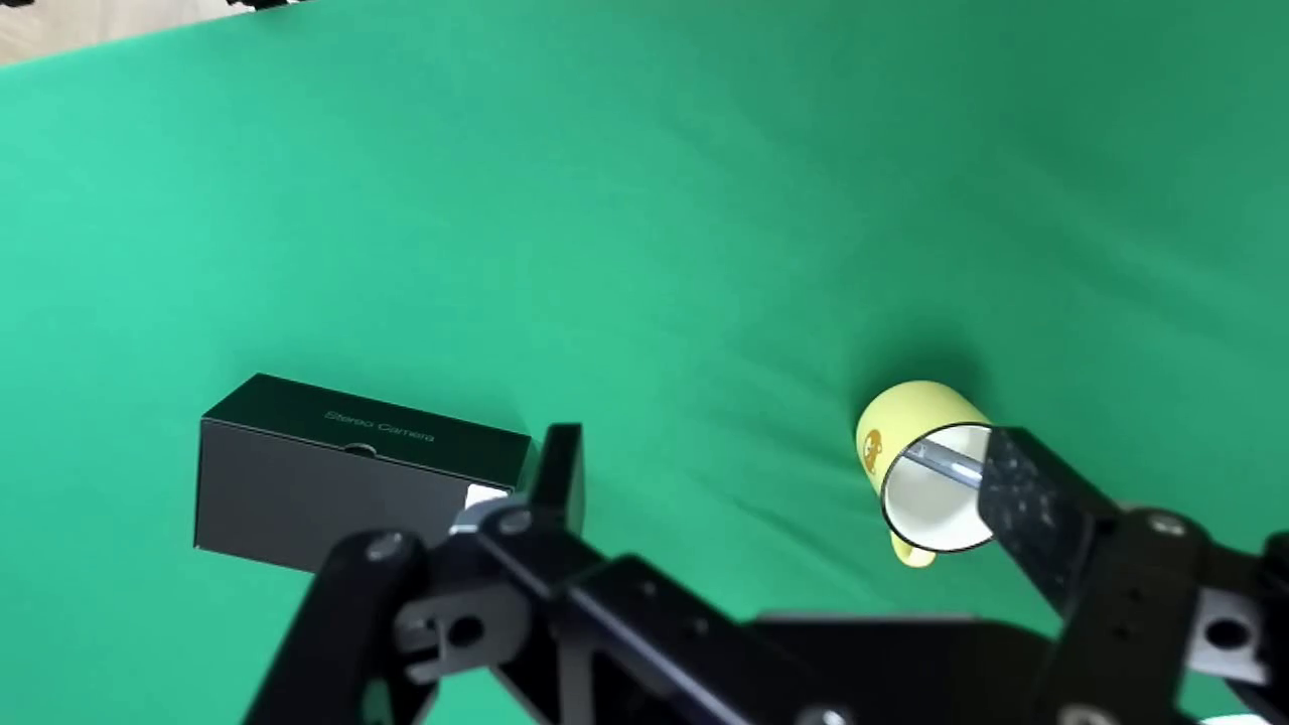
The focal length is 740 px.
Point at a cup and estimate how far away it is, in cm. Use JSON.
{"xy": [919, 411], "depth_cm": 48.1}
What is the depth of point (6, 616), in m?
0.609
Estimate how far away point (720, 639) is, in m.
0.083
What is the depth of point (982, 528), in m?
0.488
